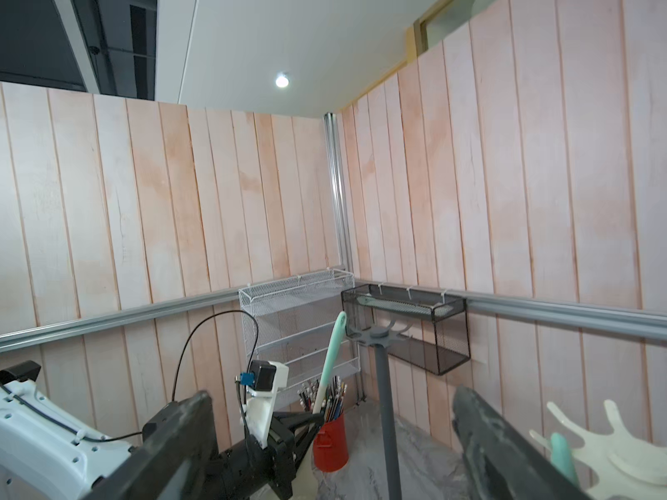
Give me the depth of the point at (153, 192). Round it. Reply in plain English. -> By my estimate, the point at (153, 192) is 70 centimeters from the camera.
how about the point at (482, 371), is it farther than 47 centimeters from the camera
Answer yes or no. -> yes
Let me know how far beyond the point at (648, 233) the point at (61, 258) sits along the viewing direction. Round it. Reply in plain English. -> The extra depth of the point at (61, 258) over the point at (648, 233) is 20 centimeters.
